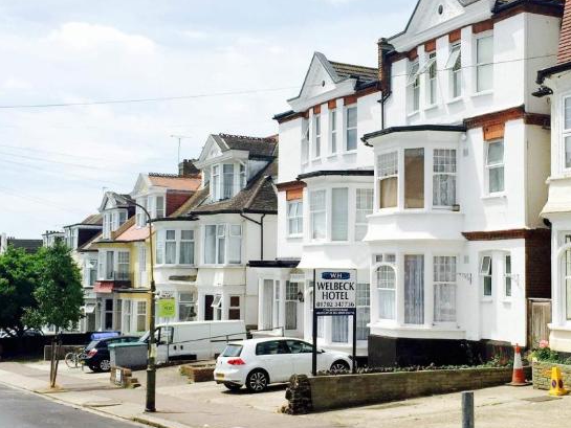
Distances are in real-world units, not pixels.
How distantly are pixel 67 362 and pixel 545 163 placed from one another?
91.2 ft

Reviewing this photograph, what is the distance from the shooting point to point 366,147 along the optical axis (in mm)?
32329

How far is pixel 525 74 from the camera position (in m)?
23.8

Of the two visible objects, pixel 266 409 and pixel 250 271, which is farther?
pixel 250 271

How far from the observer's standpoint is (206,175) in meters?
47.6

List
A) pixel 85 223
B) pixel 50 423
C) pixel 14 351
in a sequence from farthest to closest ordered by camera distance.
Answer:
pixel 85 223 → pixel 14 351 → pixel 50 423

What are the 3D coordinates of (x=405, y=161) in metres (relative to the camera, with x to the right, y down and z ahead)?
(3.60, -1.56, 26.53)

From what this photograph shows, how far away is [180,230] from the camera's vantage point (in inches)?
1876

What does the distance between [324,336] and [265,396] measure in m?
6.94

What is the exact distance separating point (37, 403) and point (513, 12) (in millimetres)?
17621

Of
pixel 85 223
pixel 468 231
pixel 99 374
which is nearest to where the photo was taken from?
pixel 468 231

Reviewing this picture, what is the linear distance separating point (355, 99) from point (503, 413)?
1753 centimetres

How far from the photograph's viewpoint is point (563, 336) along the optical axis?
837 inches

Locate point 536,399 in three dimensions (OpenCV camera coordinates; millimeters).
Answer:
(5552, 4098, 19348)

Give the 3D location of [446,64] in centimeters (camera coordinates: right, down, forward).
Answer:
(490, -454, 2692)

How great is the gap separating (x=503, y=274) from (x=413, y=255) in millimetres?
2958

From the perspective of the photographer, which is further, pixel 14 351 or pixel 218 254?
pixel 14 351

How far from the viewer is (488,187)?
25.2 m

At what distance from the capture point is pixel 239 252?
41573 millimetres

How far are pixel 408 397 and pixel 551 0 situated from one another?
1139 cm

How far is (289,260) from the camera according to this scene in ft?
120

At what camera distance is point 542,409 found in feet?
58.9
